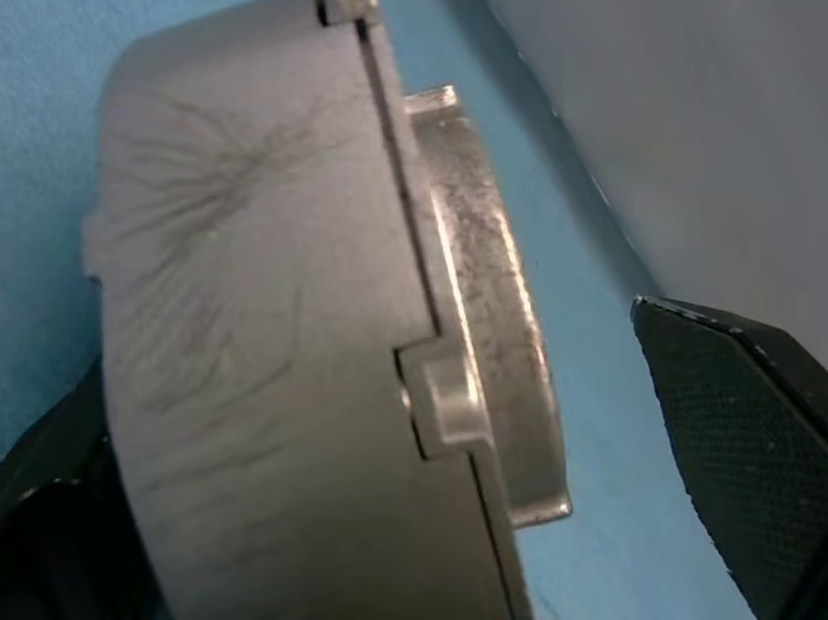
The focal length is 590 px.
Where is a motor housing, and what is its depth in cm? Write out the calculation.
Location: (280, 310)
Edge pixels: (104, 383), (521, 272)
Span in the image = √((521 - 104)² + (383 - 272)²) = 432 px
Actual span ≈ 4.5 cm
Depth = focal length · actual span / span in the image = 590 · 4.5 / 432 = 6.1 cm
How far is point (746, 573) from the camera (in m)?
0.073
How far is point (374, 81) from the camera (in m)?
0.063
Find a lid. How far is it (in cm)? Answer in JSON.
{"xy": [479, 298], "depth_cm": 6.4}
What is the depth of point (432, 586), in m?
0.057
